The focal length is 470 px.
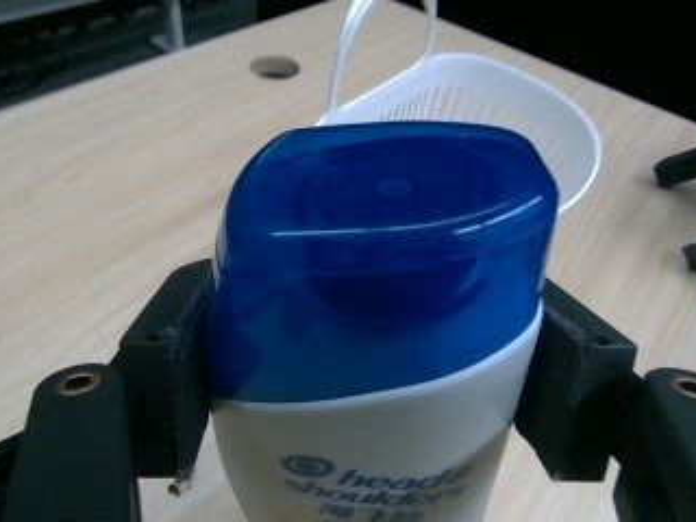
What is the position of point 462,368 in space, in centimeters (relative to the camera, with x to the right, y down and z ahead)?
(1.6, 1.6, 7.0)

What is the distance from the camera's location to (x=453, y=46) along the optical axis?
539 mm

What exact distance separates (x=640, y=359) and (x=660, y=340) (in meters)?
0.024

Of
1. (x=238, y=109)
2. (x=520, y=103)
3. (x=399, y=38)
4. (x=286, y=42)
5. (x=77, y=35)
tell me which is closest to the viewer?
(x=520, y=103)

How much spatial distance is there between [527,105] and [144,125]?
28.2cm

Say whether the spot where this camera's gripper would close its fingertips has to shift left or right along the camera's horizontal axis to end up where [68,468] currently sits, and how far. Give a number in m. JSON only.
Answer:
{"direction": "left", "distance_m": 0.031}

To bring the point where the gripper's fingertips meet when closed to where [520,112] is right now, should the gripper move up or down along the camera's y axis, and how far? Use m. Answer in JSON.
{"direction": "up", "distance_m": 0.095}

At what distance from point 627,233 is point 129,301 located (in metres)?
0.347

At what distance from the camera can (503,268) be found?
6.8 cm

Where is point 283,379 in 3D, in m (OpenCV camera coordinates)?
(-0.010, 0.018, 0.070)

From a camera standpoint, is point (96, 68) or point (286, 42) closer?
point (286, 42)

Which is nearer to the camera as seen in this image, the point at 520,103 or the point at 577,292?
the point at 520,103

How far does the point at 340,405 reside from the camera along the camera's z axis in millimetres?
69

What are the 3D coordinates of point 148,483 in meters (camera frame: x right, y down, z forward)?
(-0.086, 0.097, 0.197)

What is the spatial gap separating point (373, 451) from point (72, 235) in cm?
27.8

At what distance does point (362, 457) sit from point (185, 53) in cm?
47.7

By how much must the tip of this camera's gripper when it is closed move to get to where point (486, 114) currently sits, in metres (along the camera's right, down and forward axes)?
(0.082, -0.096, 0.178)

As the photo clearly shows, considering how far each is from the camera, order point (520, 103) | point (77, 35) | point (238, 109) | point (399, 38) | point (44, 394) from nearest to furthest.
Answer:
1. point (44, 394)
2. point (520, 103)
3. point (238, 109)
4. point (399, 38)
5. point (77, 35)

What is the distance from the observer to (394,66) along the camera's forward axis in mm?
491

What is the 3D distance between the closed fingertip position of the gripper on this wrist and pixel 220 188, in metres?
0.244

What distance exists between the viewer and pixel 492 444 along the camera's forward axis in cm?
8.3

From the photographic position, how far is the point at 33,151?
1.083ft

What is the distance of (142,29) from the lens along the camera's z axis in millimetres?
1814

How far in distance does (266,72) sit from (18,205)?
25.4cm

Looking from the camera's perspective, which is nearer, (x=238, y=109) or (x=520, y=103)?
(x=520, y=103)

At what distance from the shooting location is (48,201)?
0.981 ft

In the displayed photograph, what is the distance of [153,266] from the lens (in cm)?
27.6
